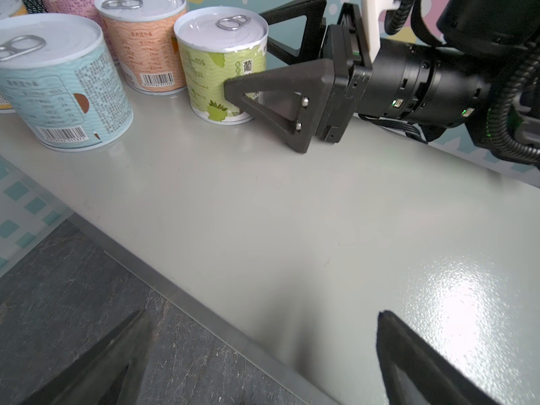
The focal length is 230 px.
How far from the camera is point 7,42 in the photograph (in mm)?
135

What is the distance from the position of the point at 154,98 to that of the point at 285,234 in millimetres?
184

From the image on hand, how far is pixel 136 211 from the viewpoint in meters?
0.152

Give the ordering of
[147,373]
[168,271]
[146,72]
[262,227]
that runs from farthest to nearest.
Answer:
[147,373], [146,72], [262,227], [168,271]

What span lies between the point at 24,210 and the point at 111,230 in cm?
52.9

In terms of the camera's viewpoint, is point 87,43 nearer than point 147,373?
Yes

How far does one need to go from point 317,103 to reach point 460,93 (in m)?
0.116

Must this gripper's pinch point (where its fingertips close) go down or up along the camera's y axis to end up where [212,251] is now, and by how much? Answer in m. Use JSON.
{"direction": "up", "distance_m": 0.020}

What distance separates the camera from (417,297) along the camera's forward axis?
141 mm

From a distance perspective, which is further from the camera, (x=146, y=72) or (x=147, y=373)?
(x=147, y=373)

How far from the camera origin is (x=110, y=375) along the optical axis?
0.240 ft

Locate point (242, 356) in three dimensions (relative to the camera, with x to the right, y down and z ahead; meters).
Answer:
(-0.048, 0.252, 0.403)

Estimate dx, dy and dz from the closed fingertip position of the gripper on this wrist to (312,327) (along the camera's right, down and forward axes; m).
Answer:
(0.027, 0.015, 0.030)

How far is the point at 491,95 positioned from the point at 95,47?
285mm

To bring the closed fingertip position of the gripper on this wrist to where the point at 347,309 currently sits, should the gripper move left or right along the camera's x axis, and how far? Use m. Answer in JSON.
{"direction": "right", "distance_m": 0.048}

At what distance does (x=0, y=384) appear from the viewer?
14.04 inches

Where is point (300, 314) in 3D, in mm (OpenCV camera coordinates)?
(17, 58, 129)

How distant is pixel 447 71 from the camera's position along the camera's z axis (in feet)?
0.556

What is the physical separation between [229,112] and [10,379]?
0.540 metres

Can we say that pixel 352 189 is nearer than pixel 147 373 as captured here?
Yes

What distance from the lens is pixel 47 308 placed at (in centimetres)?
41.5

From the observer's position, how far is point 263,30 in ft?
0.593

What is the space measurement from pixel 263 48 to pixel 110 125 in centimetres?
13.5

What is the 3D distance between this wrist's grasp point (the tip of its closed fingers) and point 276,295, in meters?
0.038

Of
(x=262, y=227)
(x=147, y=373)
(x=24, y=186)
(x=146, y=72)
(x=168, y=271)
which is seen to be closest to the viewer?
(x=168, y=271)

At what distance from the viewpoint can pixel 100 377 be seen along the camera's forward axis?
6.8cm

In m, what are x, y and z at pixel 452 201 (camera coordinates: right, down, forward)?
(0.143, -0.001, 0.183)
